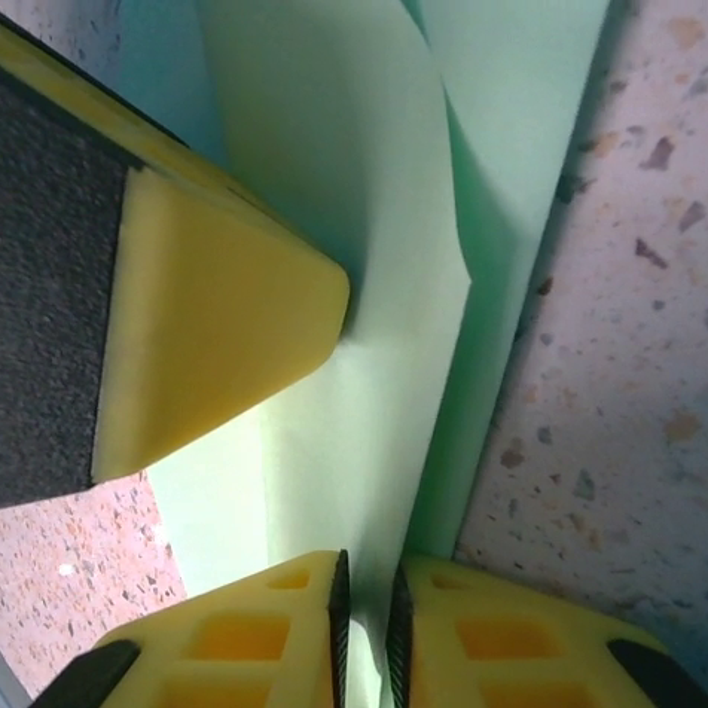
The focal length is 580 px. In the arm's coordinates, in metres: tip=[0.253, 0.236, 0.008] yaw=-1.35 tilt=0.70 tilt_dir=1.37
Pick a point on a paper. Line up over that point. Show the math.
Paper: pixel (513, 60)
Spot straight below the gripper: (370, 579)
Error right in the picture ≈ 0.022 m
Error up in the picture ≈ 0.073 m
Picture right, in the arm's axes = (cos(yaw), sin(yaw)) = (cos(-1.35), sin(-1.35)) = (0.219, -0.976)
Picture up, in the arm's axes = (-sin(yaw), cos(yaw)) = (0.976, 0.219)
Move = error right * picture right + error up * picture up = 0.022 * (0.219, -0.976) + 0.073 * (0.976, 0.219) = (0.076, -0.005) m
Goal = tip + move = (0.253, 0.236) + (0.076, -0.005) = (0.329, 0.231) m
Distance to move = sqrt(0.076^2 + (-0.005)^2) = 0.076 m
Lined up already (within 0.02 m)? 0.076 >= 0.02, so no
